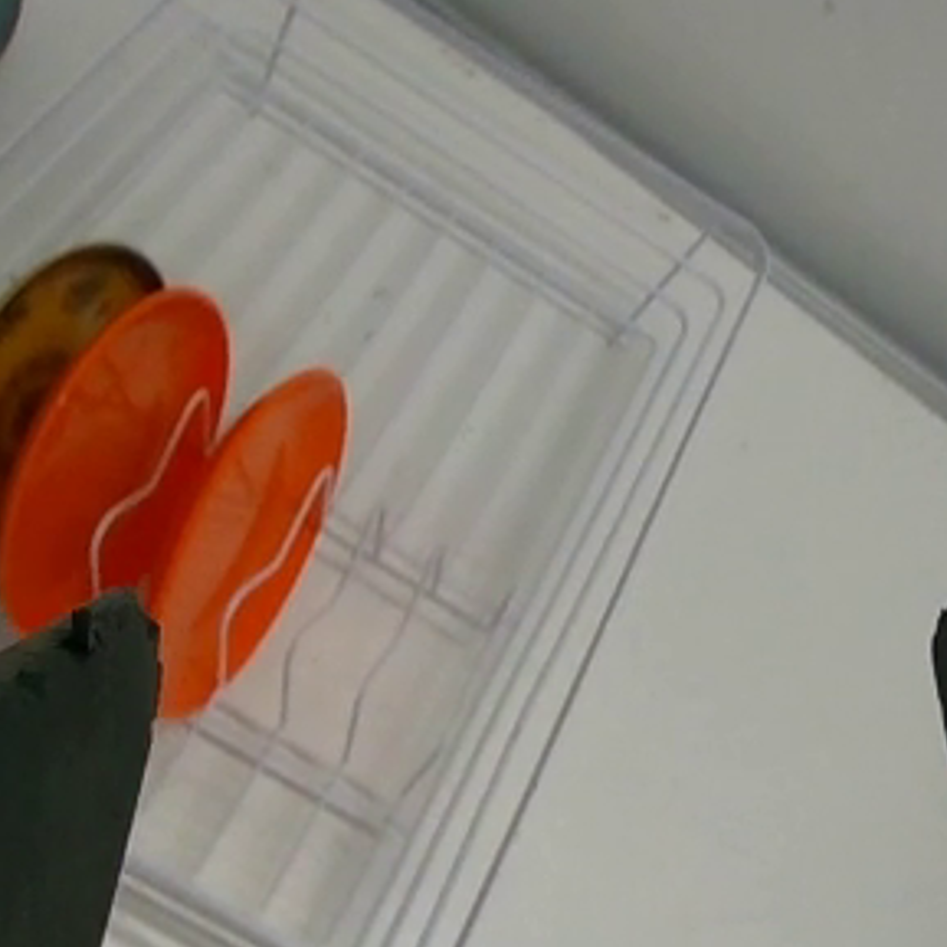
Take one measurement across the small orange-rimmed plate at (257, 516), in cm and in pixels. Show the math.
Real size ≈ 14.7 cm
Edge pixels: (163, 716), (325, 372)
Size in pixels = √((325 − 163)² + (716 − 372)²) = 380 px
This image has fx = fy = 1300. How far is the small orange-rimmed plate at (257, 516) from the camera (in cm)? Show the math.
Distance from the camera = focal length × real size / size in pixels = 1300 × 14.7 / 380 = 50.3 cm
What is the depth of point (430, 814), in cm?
57.9
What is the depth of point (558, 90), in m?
0.817
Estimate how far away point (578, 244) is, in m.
0.757
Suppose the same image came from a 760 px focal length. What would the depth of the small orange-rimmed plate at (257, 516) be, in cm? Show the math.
Distance from the camera = focal length × real size / size in pixels = 760 × 14.7 / 380 = 29.4 cm
